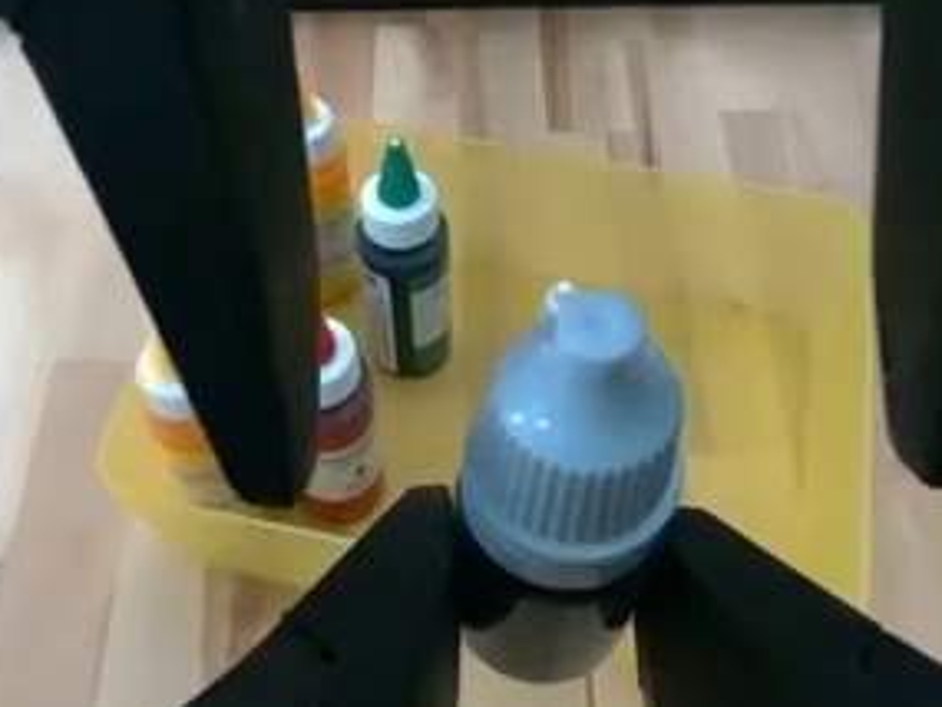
The width of the small bottle @ (404, 239) is 1.3 in.
Seen from the camera, the small bottle @ (404, 239) lies at a depth of 15.1 in.
Looking at the yellow tray @ (735, 259) and the cap @ (573, 474), the camera sits closer to the cap.
